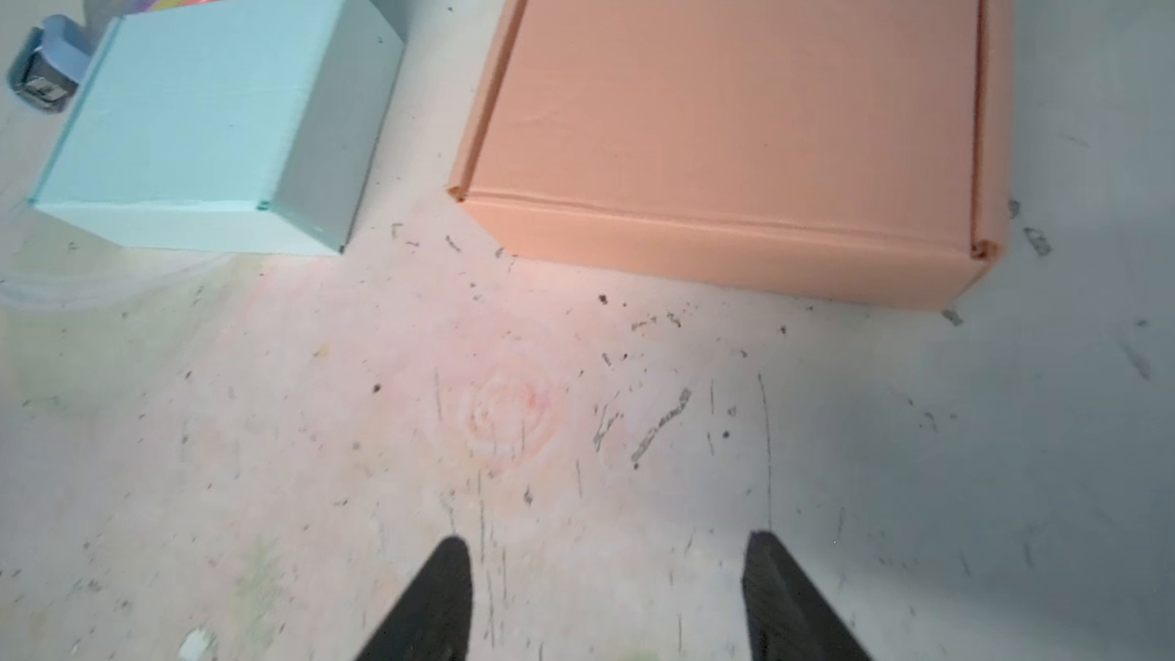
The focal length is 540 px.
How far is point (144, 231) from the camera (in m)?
0.26
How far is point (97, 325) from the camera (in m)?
0.27
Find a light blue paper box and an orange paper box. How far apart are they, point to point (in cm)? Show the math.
Light blue paper box: pixel (207, 126), depth ≈ 23.0 cm
Orange paper box: pixel (740, 100), depth ≈ 16.1 cm
Gap in the image plane ≈ 20.8 cm
Depth gap = 23.0 − 16.1 = 6.9 cm
Total distance = √(gap in the image plane² + depth gap²) = √(20.8² + 6.9²) = 21.9 cm
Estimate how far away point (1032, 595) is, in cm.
13.6
